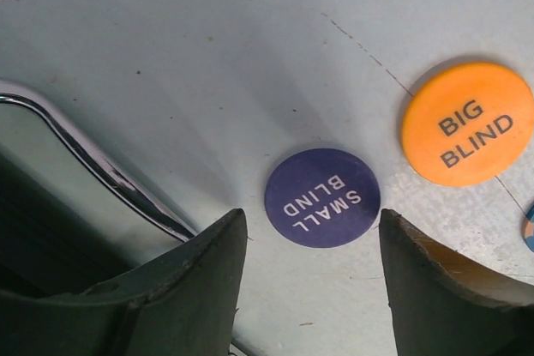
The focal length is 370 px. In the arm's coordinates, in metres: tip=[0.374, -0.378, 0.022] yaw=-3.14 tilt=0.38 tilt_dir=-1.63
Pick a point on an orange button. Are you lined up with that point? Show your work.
Orange button: at (469, 123)
Spot straight below the gripper: (311, 211)
Offset right in the picture: about 0.057 m
Offset up in the picture: about 0.038 m
Picture right, in the arm's axes = (cos(yaw), sin(yaw)) = (cos(-3.14), sin(-3.14)) = (-1.000, -0.002)
Picture up, in the arm's axes = (-sin(yaw), cos(yaw)) = (0.002, -1.000)
Move = offset right * picture right + offset up * picture up = 0.057 * (-1.000, -0.002) + 0.038 * (0.002, -1.000) = (-0.057, -0.038) m
New position = tip + move = (0.374, -0.378) + (-0.057, -0.038) = (0.317, -0.416) m
Length of the move = sqrt((-0.057)^2 + (-0.038)^2) = 0.069 m
Lined up (within 0.02 m)? 0.069 >= 0.02, so no
